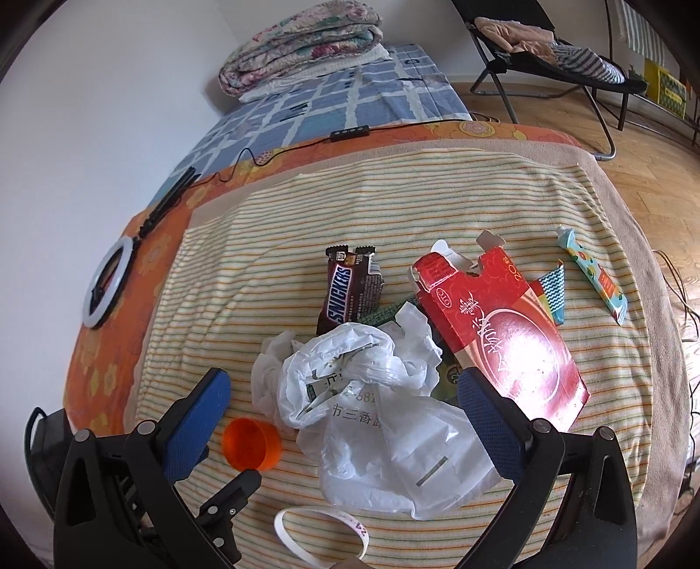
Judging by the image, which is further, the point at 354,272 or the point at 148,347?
the point at 148,347

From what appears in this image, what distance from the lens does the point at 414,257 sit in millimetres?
232

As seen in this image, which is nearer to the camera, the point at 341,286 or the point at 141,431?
the point at 141,431

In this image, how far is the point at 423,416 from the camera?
0.109 m

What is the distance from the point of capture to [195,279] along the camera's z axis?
31.8 centimetres

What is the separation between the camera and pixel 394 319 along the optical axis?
0.551 ft

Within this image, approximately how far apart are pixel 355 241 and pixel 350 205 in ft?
0.173

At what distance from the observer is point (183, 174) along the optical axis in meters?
0.523

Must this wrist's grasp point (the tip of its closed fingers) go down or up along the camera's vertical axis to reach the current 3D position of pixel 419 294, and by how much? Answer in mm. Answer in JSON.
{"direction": "up", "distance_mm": 34}

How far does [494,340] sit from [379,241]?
0.494 ft

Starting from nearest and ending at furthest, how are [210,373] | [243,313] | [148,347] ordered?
[210,373], [243,313], [148,347]

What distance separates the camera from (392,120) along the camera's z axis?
0.439m

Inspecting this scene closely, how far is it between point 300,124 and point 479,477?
0.701 m

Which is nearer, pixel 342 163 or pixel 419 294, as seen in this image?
pixel 419 294

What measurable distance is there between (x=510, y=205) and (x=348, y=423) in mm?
246

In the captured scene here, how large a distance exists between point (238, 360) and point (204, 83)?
1.356 m

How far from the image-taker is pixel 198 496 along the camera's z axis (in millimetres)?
174

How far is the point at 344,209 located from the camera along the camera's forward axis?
28.4 centimetres

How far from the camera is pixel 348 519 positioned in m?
0.140

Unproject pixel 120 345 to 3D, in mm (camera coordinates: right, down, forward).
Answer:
(-395, 95, 345)

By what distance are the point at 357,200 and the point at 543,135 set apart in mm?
358

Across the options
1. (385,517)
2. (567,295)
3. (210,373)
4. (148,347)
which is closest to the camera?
(210,373)

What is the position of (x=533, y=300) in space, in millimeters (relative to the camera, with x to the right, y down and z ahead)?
(123, 6, 143)

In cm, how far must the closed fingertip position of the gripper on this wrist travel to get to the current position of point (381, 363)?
1.7

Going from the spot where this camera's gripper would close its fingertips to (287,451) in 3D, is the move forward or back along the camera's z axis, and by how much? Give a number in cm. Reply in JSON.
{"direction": "forward", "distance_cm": 5.1}

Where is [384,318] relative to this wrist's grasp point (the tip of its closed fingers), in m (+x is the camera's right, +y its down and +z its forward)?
(0.024, -0.019, 0.041)

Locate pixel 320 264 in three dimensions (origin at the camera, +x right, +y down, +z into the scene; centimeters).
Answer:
(-2.3, -2.6, 26.0)
